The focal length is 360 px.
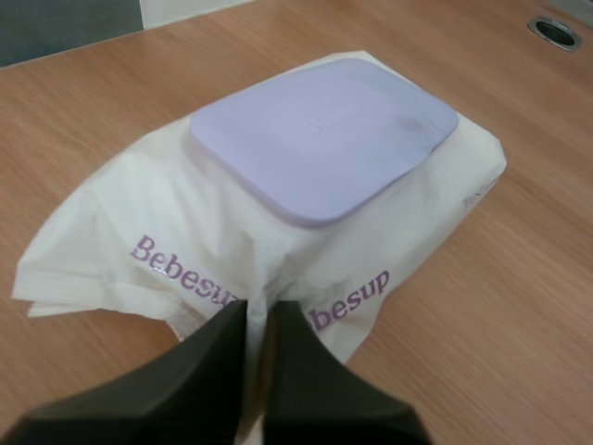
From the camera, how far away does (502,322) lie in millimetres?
213

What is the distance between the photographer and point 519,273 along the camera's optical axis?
237 mm

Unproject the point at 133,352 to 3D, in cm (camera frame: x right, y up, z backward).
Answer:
(-7.4, -5.7, -15.7)

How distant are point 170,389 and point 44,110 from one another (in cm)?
22.5

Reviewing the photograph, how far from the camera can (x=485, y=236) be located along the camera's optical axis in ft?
0.81

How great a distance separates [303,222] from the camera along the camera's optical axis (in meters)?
0.12

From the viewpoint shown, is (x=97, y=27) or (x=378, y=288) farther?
(x=97, y=27)

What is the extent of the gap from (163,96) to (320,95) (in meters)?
0.14

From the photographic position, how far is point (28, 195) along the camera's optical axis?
0.606ft

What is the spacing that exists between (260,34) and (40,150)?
20.3 cm

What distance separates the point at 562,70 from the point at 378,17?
233 millimetres

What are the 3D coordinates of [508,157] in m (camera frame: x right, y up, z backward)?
(0.175, 0.055, -0.305)

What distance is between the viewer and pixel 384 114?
164mm

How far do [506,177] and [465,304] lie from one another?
132mm

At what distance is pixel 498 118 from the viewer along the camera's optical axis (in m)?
0.34

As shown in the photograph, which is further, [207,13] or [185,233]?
[207,13]

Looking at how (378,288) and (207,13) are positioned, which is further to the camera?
(207,13)

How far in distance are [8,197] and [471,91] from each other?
0.38 metres

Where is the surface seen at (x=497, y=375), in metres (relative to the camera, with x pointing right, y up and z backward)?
(0.105, -0.084, -0.194)

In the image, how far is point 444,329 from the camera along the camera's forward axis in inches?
7.90

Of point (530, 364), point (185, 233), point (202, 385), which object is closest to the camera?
point (202, 385)

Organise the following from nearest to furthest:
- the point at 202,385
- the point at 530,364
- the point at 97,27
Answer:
the point at 202,385 < the point at 530,364 < the point at 97,27

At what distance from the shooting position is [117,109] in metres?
0.23
